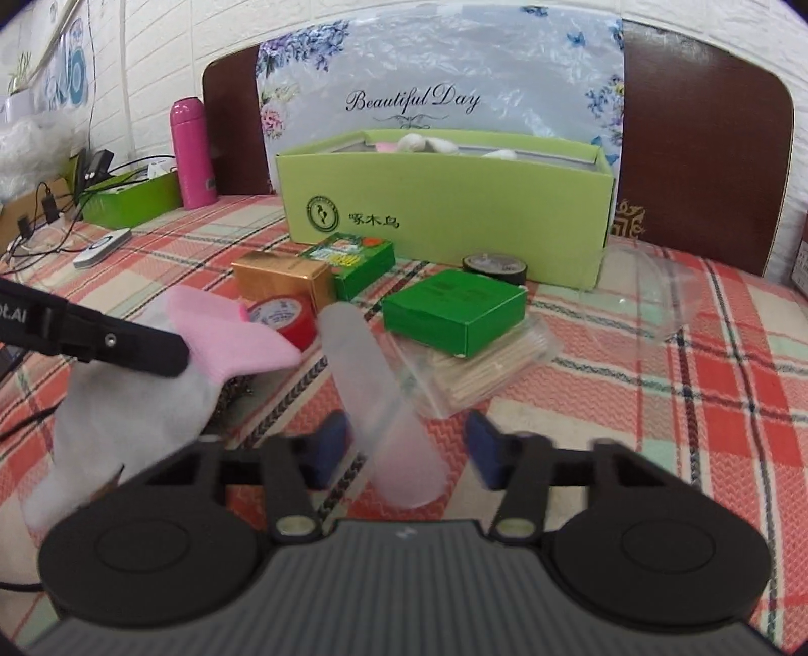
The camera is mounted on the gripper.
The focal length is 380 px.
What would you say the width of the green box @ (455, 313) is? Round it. Roughly 7 cm.
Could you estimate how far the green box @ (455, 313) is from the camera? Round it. Roughly 19 cm.
